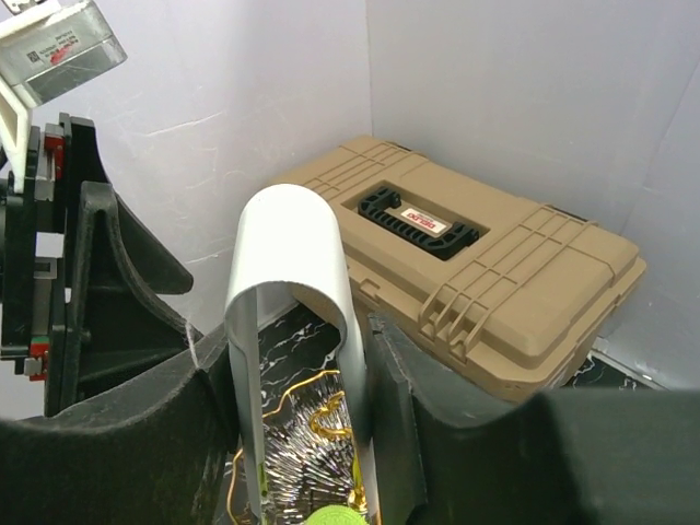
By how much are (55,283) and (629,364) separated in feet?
2.249

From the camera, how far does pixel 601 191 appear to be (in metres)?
0.586

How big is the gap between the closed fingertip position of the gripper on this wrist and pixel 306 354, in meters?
0.560

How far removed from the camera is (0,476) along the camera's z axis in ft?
0.123

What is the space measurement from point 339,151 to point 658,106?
1.282 feet

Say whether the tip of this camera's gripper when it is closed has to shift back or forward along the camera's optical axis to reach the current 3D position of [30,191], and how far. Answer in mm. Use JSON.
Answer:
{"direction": "forward", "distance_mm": 27}

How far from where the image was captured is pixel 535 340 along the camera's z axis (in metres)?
0.421

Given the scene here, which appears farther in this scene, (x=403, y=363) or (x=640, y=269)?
(x=640, y=269)

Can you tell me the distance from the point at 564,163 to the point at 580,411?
635mm

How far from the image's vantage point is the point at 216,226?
66.1cm

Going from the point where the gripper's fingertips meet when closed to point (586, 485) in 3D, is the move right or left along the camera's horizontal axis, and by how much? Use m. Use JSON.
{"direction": "right", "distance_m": 0.029}

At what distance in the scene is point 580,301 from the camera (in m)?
0.455

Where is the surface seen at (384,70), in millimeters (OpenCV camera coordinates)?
(51, -292, 726)

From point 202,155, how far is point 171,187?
0.188 feet

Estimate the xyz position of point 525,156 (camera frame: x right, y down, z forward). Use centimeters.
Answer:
(23.1, -13.9, 63.5)

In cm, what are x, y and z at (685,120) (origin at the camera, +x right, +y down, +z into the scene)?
(33.9, -14.3, 49.1)

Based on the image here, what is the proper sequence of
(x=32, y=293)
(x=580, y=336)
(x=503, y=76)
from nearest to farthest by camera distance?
(x=32, y=293) → (x=580, y=336) → (x=503, y=76)

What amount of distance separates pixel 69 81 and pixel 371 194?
46.1 centimetres

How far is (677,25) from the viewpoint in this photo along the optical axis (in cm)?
46.0

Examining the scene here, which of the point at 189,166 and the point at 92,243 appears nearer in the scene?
the point at 92,243

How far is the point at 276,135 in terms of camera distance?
2.192 feet

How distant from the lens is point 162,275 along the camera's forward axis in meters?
0.300

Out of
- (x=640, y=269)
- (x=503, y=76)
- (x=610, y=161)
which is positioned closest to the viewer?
(x=640, y=269)

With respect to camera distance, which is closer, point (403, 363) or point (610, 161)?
point (403, 363)

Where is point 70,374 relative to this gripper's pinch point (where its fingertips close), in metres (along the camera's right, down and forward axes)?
(-0.096, 0.025, 0.031)

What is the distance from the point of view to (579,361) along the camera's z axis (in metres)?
0.598

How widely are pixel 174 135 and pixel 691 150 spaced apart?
56.8 cm
